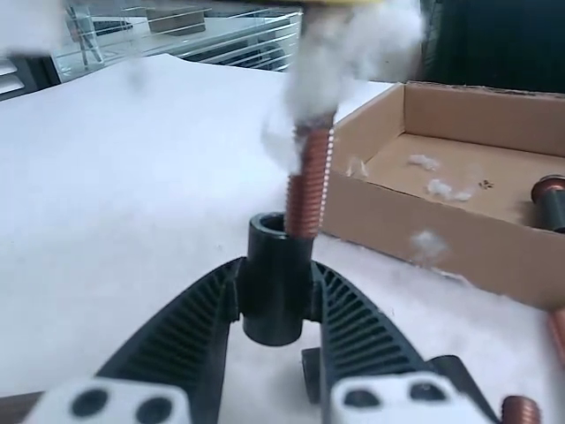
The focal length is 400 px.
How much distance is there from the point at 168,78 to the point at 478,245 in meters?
0.535

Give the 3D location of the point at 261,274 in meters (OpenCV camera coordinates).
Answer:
(-0.008, 0.018, 0.115)

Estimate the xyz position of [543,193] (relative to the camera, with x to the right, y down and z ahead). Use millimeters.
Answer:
(136, -10, 214)

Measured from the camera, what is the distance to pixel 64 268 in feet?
0.770

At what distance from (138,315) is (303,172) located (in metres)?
0.145

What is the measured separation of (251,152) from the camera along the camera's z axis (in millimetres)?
354

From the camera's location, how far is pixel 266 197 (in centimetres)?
28.4

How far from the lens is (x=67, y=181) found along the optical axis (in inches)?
13.09

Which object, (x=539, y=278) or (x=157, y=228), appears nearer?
(x=539, y=278)

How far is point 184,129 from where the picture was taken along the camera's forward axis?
0.416 m

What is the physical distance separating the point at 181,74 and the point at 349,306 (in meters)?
0.570

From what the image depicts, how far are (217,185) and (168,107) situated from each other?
223mm

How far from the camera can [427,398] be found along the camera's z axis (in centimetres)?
7.3

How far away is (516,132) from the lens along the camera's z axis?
285mm

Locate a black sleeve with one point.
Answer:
(276, 282)

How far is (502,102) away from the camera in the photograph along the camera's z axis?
0.283 m

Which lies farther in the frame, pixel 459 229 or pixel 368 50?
pixel 459 229

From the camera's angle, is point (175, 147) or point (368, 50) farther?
point (175, 147)
